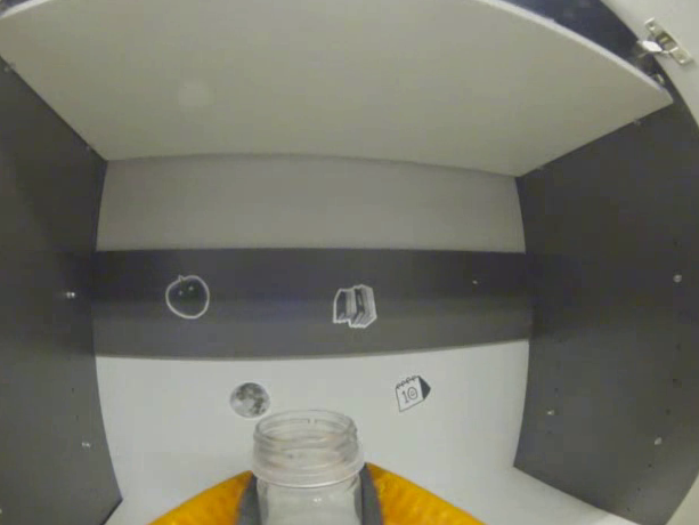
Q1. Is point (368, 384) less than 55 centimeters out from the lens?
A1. yes

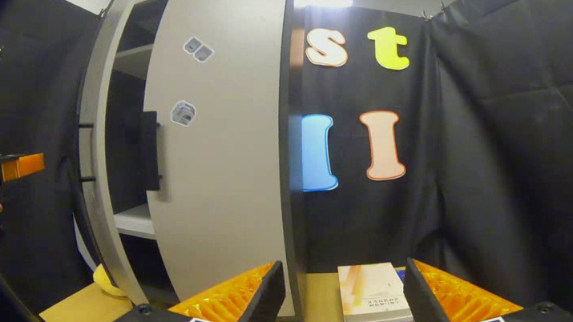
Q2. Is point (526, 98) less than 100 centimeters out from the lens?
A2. yes

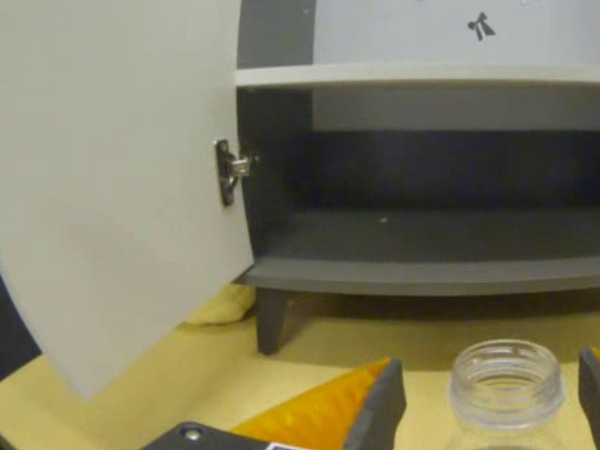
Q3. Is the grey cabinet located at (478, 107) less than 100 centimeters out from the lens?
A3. yes

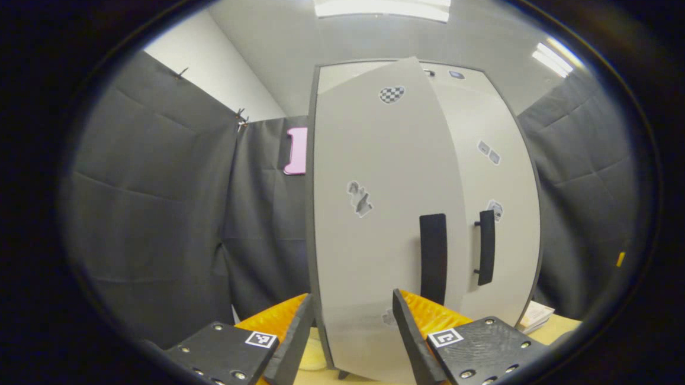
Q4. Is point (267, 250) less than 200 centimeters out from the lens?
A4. yes

